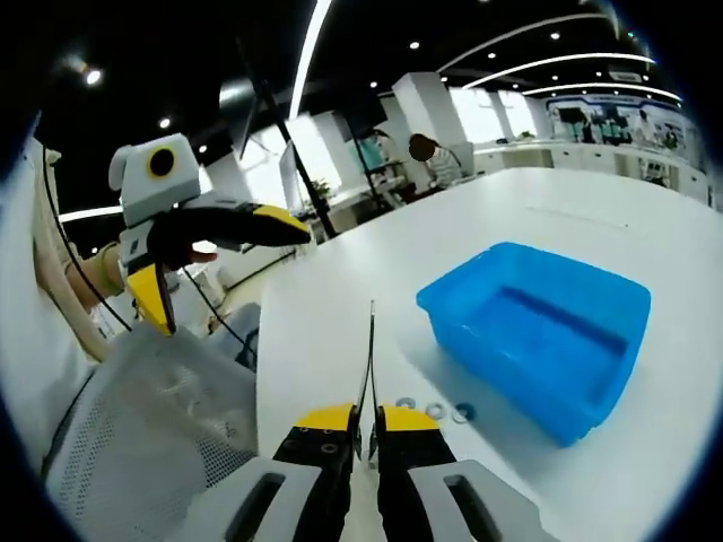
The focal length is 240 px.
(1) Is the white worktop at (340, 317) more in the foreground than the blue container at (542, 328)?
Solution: No.
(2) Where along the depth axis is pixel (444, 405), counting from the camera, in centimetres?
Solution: 15.1 cm.
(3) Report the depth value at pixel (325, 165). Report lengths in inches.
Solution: 151.8 in.
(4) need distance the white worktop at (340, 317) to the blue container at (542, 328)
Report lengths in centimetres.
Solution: 23.9 cm.
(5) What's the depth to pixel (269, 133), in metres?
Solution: 3.327 m.
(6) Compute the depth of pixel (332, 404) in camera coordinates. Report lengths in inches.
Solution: 7.5 in.
